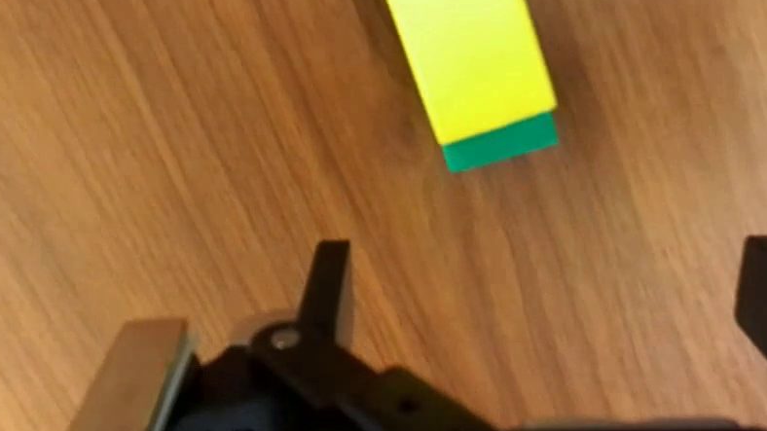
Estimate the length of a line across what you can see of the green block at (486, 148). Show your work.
Physical size ≈ 2.9 cm
Edge pixels: (446, 161), (555, 127)
Size in pixels = √((555 - 446)² + (161 - 127)²) = 114 px
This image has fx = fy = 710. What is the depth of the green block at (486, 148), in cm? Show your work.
Distance from the camera = focal length × physical size / size in pixels = 710 × 2.9 / 114 = 18.1 cm
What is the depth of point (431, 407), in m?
0.091
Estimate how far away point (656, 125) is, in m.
0.215
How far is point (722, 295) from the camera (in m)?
0.230
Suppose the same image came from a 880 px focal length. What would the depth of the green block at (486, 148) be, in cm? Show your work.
Distance from the camera = focal length × physical size / size in pixels = 880 × 2.9 / 114 = 22.4 cm
